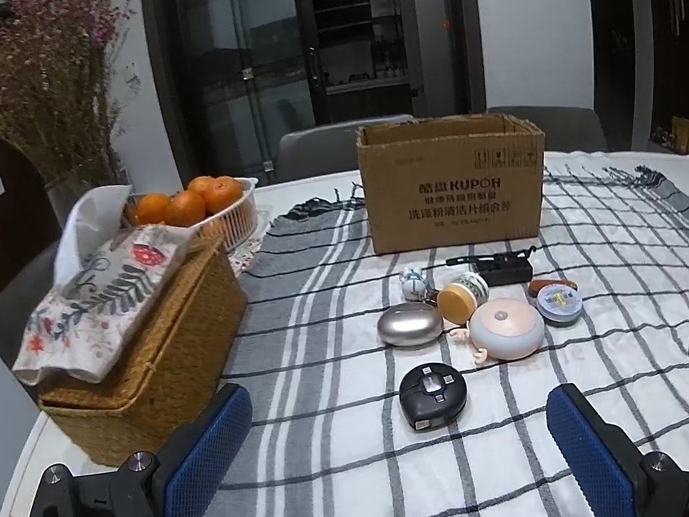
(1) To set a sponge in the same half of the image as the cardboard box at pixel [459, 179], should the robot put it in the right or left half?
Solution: Right.
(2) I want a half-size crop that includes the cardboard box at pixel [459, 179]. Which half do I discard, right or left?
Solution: Left.
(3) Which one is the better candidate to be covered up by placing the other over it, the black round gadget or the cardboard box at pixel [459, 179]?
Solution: The black round gadget.
